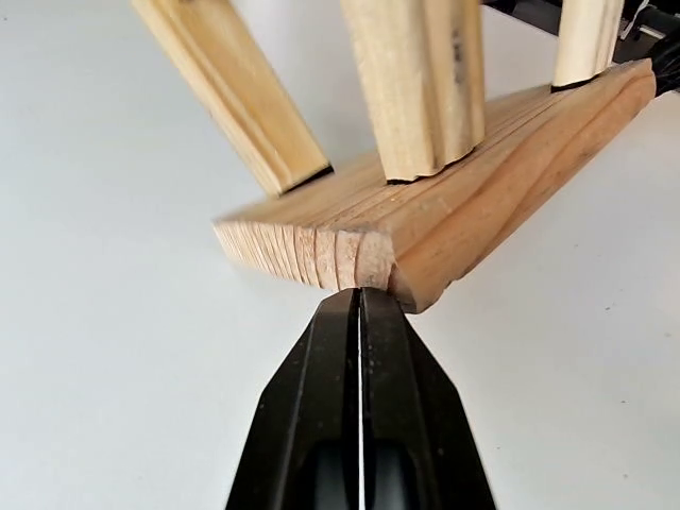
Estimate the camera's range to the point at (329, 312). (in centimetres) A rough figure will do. The depth is 8 centimetres.
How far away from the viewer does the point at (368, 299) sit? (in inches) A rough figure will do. Approximately 3 inches.
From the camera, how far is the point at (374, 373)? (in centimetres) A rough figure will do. That's 6 centimetres.
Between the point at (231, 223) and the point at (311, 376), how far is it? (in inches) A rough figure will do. About 4 inches, straight-line.
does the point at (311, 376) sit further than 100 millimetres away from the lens No.
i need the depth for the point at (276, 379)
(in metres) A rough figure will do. It's 0.06 metres away.
